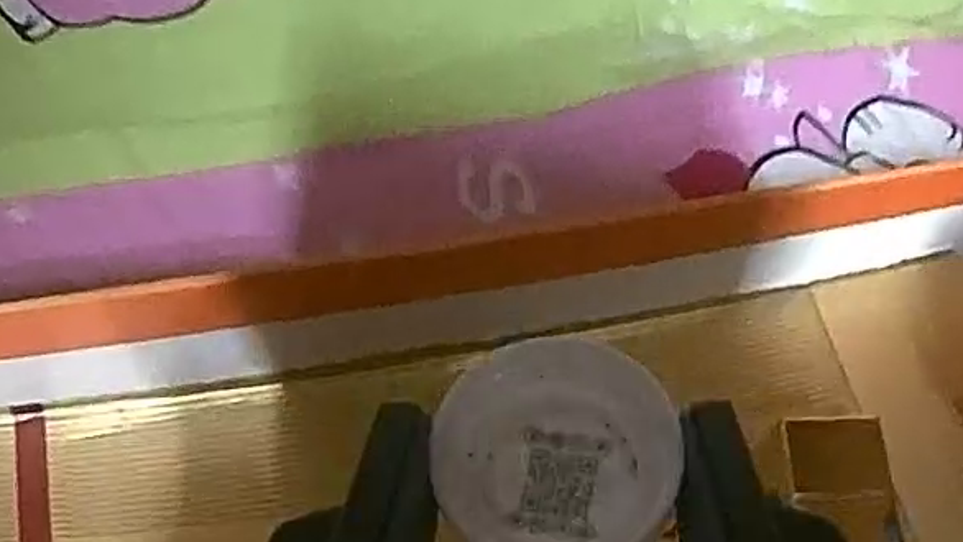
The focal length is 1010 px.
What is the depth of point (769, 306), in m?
0.188
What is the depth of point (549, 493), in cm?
11.4
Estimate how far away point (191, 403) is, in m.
0.163
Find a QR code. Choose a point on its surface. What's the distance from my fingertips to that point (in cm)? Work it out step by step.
Where the fingertips would meet: pixel (558, 435), depth ≈ 13.1 cm
QR code: pixel (557, 488), depth ≈ 11.4 cm
Forward = object depth − fingertip depth = 11.4 − 13.1 = -1.7 cm
Right of the fingertips ≈ 0.0 cm
Down from the fingertips ≈ 0.2 cm
Straight-line distance = √(forward² + right² + down²) = √((-1.7)² + 0.0² + 0.2²) = 1.7 cm
